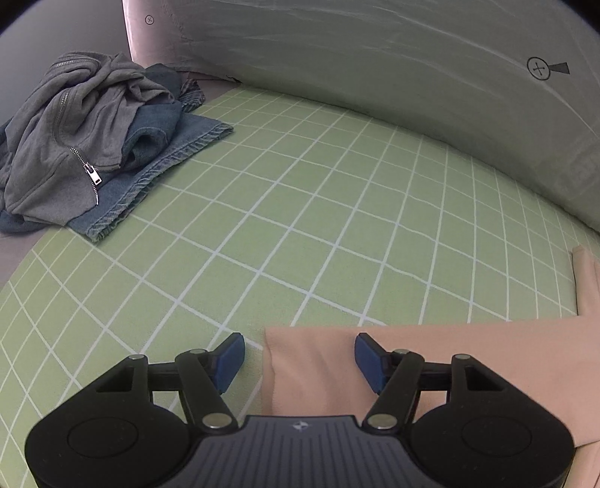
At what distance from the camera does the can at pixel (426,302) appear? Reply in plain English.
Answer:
I can't tell, because I don't see any can.
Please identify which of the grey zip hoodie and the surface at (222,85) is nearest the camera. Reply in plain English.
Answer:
The closer one is the grey zip hoodie.
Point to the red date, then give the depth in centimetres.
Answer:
I don't see any red date in this image.
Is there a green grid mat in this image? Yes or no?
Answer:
Yes.
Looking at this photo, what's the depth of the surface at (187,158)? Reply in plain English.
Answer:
I'd say 28.0cm.
